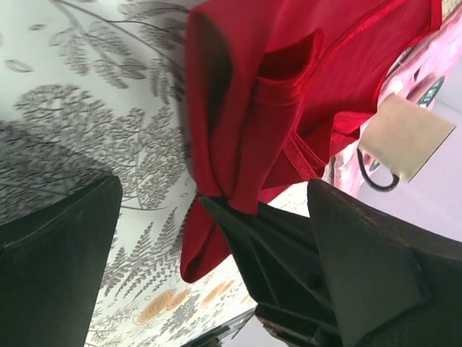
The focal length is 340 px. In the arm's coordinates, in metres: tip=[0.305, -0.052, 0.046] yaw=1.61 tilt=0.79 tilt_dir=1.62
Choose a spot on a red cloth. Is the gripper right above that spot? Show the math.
Red cloth: at (290, 53)
Where the gripper would land: (167, 145)
Error right in the picture ≈ 0.042 m
Error up in the picture ≈ 0.046 m
Picture right, in the arm's axes = (cos(yaw), sin(yaw)) = (cos(1.61), sin(1.61)) = (-0.039, 0.999)
Picture up, in the arm's axes = (-sin(yaw), cos(yaw)) = (-0.999, -0.039)
Move = error right × picture right + error up × picture up = 0.042 × (-0.039, 0.999) + 0.046 × (-0.999, -0.039) = (-0.048, 0.040) m
New position = tip + move = (0.305, -0.052) + (-0.048, 0.040) = (0.257, -0.012) m
Length of the move = √((-0.048)² + 0.040²) = 0.062 m
Lined up (within 0.02 m)? 0.062 ≥ 0.02, so no
